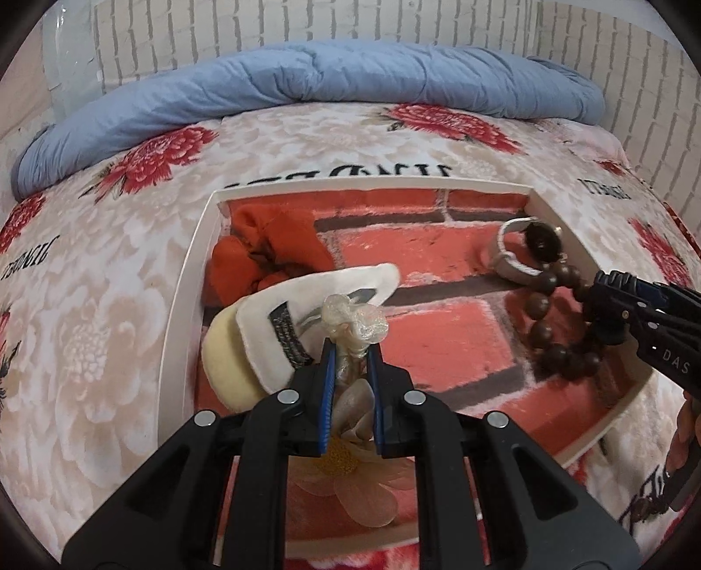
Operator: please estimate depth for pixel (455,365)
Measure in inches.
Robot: About 5.8 inches from the camera.
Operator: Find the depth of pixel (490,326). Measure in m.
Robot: Approximately 0.165 meters.
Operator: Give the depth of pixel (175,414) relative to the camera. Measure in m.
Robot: The depth is 0.100 meters.
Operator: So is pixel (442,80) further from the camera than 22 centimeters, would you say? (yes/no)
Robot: yes
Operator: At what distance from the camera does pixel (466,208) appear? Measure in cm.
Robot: 25.1 centimeters or so.
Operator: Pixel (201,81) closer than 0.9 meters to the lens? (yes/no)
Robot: yes
